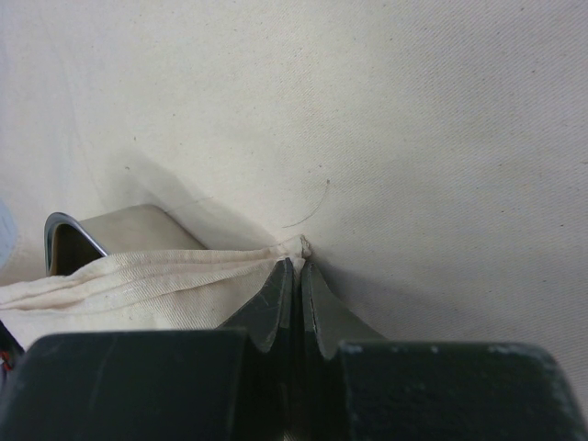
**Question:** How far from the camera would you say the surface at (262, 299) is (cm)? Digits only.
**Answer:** 10.0

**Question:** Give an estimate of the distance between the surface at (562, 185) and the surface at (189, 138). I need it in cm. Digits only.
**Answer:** 13.9

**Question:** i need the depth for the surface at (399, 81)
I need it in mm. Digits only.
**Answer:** 105

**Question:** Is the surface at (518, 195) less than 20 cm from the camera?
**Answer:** Yes.

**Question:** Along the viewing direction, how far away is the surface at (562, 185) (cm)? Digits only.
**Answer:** 9.1

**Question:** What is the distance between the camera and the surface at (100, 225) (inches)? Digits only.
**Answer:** 6.4

